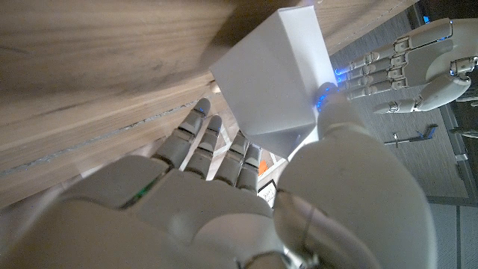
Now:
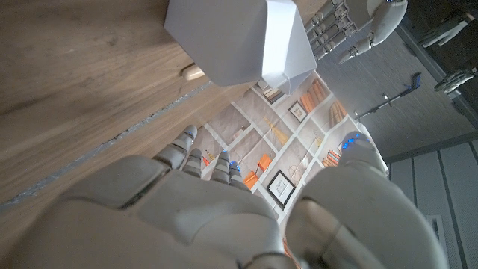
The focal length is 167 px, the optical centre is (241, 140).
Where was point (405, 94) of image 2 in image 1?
[414, 140]
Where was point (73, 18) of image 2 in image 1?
[129, 54]
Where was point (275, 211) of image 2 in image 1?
hidden
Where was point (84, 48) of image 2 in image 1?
[130, 72]
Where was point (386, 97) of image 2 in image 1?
[396, 137]
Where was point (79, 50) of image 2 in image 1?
[125, 73]
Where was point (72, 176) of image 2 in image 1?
[83, 148]
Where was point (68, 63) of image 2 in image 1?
[111, 82]
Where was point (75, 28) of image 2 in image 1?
[127, 60]
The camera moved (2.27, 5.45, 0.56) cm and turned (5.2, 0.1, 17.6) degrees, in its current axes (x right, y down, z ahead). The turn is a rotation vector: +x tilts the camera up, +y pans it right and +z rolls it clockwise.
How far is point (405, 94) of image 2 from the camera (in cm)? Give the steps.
In image 1: (414, 140)
Lens distortion: small
Without the rotation = (414, 140) rotated by (-5.2, -0.1, -17.6) degrees = (406, 103)
Shift in y = 103 - 94 = 9 px, too small to triangulate
Depth by eye: about 156.0 cm
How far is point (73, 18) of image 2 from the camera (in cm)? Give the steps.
In image 1: (129, 54)
Lens distortion: small, but non-square pixels can throw off triangulation
Depth by eye: about 10.6 cm
